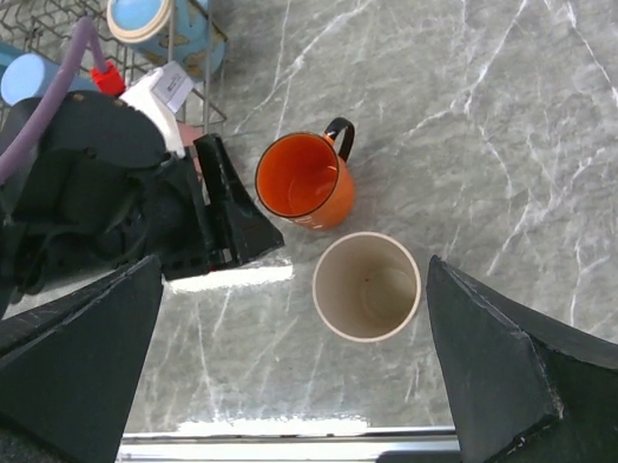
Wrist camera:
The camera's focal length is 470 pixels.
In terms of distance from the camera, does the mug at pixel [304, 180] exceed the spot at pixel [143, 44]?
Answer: Yes.
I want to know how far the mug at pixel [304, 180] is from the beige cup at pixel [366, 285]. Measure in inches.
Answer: 5.5 in.
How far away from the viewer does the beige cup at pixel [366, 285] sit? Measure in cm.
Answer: 49.4 cm.
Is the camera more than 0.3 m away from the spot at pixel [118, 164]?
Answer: No.
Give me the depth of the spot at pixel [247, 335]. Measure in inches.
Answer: 21.0 in.
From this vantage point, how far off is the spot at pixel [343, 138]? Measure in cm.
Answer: 48.4 cm.
